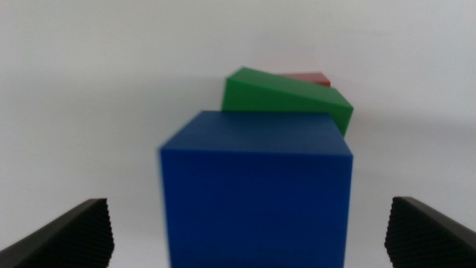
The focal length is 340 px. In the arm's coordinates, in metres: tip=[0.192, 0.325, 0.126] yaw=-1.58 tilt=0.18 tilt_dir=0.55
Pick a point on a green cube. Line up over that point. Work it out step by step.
Green cube: at (260, 91)
Going straight down, the gripper lands at: (254, 219)
Gap right in the picture ≈ 0.000 m
Gap up in the picture ≈ 0.043 m
Picture right, in the arm's axes = (cos(yaw), sin(yaw)) = (cos(-1.58), sin(-1.58)) = (-0.009, -1.000)
Picture up, in the arm's axes = (-sin(yaw), cos(yaw)) = (1.000, -0.009)
Move = gap right × picture right + gap up × picture up = 0.000 × (-0.009, -1.000) + 0.043 × (1.000, -0.009) = (0.043, 0.000) m
Goal = tip + move = (0.192, 0.325) + (0.043, 0.000) = (0.235, 0.325) m
Distance to move = √(0.043² + 0.000²) = 0.043 m
Lined up to begin with (within 0.02 m)? 0.043 ≥ 0.02, so no
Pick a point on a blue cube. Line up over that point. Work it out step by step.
Blue cube: at (256, 166)
Going straight down, the gripper lands at: (254, 219)
Gap right in the picture ≈ 0.000 m
Gap up in the picture ≈ 0.021 m
Picture right, in the arm's axes = (cos(yaw), sin(yaw)) = (cos(-1.58), sin(-1.58)) = (-0.009, -1.000)
Picture up, in the arm's axes = (-sin(yaw), cos(yaw)) = (1.000, -0.009)
Move = gap right × picture right + gap up × picture up = 0.000 × (-0.009, -1.000) + 0.021 × (1.000, -0.009) = (0.021, 0.000) m
Goal = tip + move = (0.192, 0.325) + (0.021, 0.000) = (0.213, 0.325) m
Distance to move = √(0.021² + 0.000²) = 0.021 m
Lined up to begin with (within 0.02 m)? 0.021 ≥ 0.02, so no
